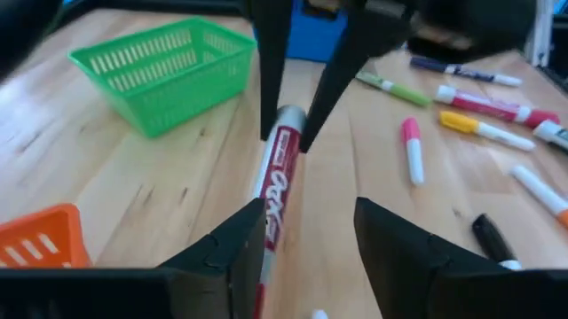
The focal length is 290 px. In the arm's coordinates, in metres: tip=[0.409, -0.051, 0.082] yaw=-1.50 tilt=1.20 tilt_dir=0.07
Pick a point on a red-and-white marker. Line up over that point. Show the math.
Red-and-white marker: at (282, 143)
Where the gripper would land: (304, 309)
Offset right in the picture ≈ -0.012 m
Offset up in the picture ≈ 0.044 m
Picture right, in the arm's axes = (cos(yaw), sin(yaw)) = (cos(-1.50), sin(-1.50)) = (0.071, -0.997)
Picture up, in the arm's axes = (-sin(yaw), cos(yaw)) = (0.997, 0.071)
Move = offset right × picture right + offset up × picture up = -0.012 × (0.071, -0.997) + 0.044 × (0.997, 0.071) = (0.043, 0.015) m
Goal = tip + move = (0.409, -0.051) + (0.043, 0.015) = (0.452, -0.036) m
Length of the move = √(0.043² + 0.015²) = 0.046 m
Lined up before moving (within 0.02 m)? 0.046 ≥ 0.02, so no
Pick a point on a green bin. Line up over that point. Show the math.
Green bin: at (158, 58)
Where the gripper would land: (304, 309)
Offset right in the picture ≈ -0.158 m
Offset up in the picture ≈ 0.259 m
Picture right, in the arm's axes = (cos(yaw), sin(yaw)) = (cos(-1.50), sin(-1.50)) = (0.071, -0.997)
Picture up, in the arm's axes = (-sin(yaw), cos(yaw)) = (0.997, 0.071)
Move = offset right × picture right + offset up × picture up = -0.158 × (0.071, -0.997) + 0.259 × (0.997, 0.071) = (0.247, 0.176) m
Goal = tip + move = (0.409, -0.051) + (0.247, 0.176) = (0.656, 0.125) m
Length of the move = √(0.247² + 0.176²) = 0.303 m
Lined up before moving (within 0.02 m)? 0.303 ≥ 0.02, so no
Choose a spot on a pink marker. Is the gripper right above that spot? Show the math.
Pink marker: at (511, 112)
Where the gripper would land: (304, 309)
Offset right in the picture ≈ 0.228 m
Offset up in the picture ≈ 0.192 m
Picture right, in the arm's axes = (cos(yaw), sin(yaw)) = (cos(-1.50), sin(-1.50)) = (0.071, -0.997)
Picture up, in the arm's axes = (-sin(yaw), cos(yaw)) = (0.997, 0.071)
Move = offset right × picture right + offset up × picture up = 0.228 × (0.071, -0.997) + 0.192 × (0.997, 0.071) = (0.208, -0.214) m
Goal = tip + move = (0.409, -0.051) + (0.208, -0.214) = (0.617, -0.265) m
Length of the move = √(0.208² + (-0.214)²) = 0.298 m
Lined up (within 0.02 m)? 0.298 ≥ 0.02, so no
